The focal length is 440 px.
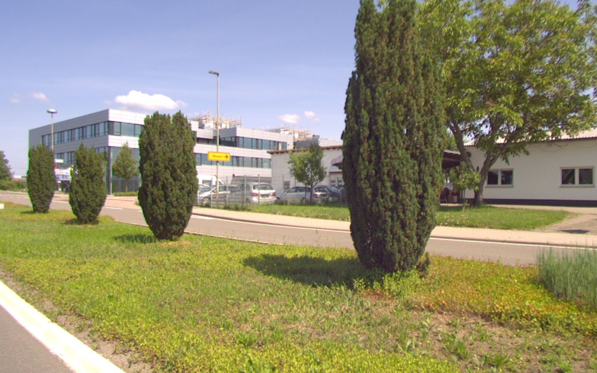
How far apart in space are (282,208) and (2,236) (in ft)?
38.7

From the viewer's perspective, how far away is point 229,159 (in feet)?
91.5

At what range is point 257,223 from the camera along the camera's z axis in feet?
60.0

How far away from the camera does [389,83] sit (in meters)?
5.66

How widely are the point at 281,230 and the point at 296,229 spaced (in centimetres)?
59

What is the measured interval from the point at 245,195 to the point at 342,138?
18626 millimetres

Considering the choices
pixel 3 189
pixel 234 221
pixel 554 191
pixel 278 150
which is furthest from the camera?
pixel 3 189

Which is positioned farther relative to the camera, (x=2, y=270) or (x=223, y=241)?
(x=223, y=241)

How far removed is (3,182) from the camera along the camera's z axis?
233 feet

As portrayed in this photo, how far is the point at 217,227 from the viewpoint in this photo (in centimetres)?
1747

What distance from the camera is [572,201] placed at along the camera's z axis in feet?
86.6

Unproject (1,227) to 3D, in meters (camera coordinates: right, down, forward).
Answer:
(-11.12, 1.49, 17.33)

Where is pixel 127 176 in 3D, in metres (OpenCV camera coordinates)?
(-23.17, -1.29, 61.37)

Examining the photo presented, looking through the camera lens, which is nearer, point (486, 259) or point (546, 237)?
point (486, 259)

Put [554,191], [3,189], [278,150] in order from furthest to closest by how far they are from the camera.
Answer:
[3,189] → [278,150] → [554,191]

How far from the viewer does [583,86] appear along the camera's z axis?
59.4ft

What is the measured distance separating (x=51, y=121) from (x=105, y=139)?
22804mm

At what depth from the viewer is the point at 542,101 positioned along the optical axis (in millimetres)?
17510

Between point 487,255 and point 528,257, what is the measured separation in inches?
32.3

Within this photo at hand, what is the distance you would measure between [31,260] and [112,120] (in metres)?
75.5

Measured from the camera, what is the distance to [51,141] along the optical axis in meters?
55.8

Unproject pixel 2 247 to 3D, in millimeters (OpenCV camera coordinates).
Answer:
(-7027, 1418, 11004)

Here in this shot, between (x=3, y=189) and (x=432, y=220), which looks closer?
(x=432, y=220)
